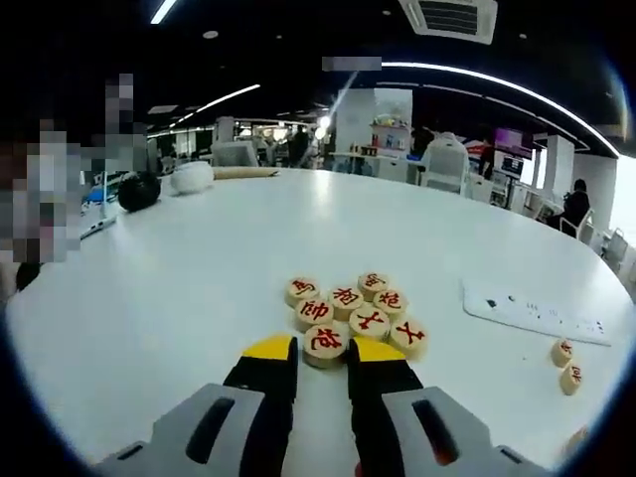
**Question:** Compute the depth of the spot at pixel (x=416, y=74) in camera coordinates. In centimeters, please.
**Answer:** 307.0

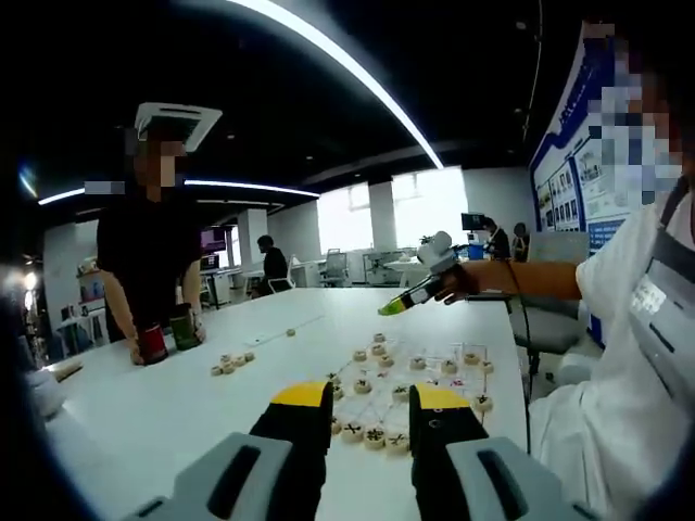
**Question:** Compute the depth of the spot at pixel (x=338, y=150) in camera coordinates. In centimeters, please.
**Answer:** 374.6

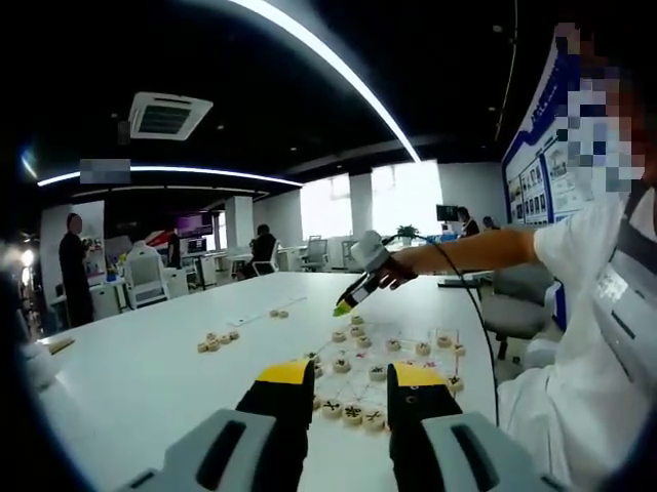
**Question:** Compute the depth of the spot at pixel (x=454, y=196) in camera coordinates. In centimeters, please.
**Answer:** 426.1

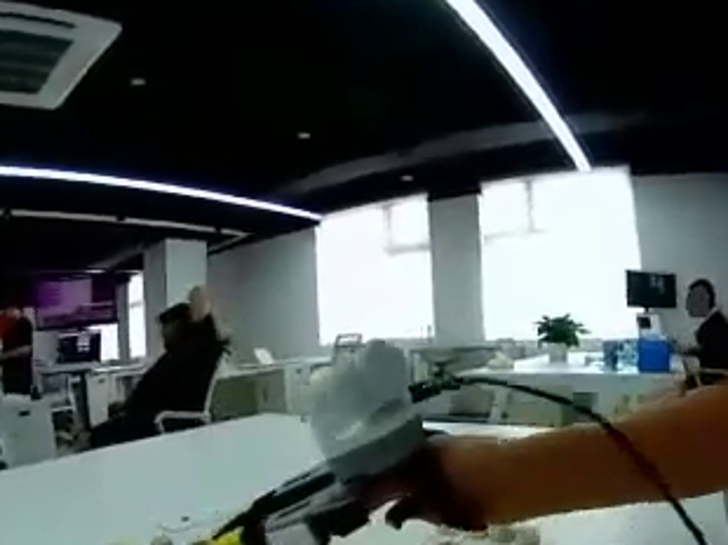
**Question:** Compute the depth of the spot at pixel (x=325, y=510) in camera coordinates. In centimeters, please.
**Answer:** 27.7

